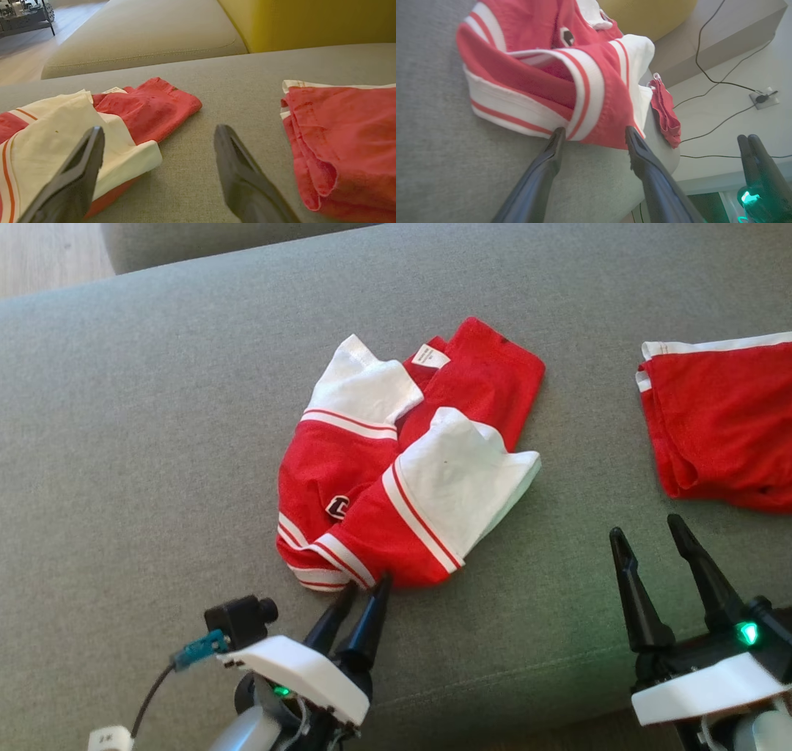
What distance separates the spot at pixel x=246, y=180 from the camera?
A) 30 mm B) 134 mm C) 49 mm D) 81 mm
D
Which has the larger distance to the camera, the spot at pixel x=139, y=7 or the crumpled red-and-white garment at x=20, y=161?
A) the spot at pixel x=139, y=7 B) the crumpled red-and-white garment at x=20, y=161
A
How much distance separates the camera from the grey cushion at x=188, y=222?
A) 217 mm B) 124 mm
A
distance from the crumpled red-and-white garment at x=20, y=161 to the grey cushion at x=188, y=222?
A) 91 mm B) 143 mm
B
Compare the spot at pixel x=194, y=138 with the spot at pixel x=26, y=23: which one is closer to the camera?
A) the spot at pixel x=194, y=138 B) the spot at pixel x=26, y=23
A
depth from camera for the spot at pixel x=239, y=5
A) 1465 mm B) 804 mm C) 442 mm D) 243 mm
B
